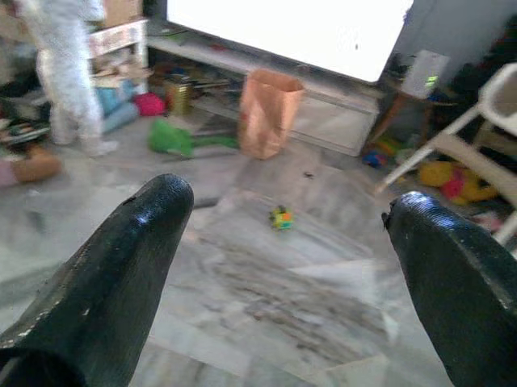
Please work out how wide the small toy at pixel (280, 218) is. 8.1 centimetres wide.
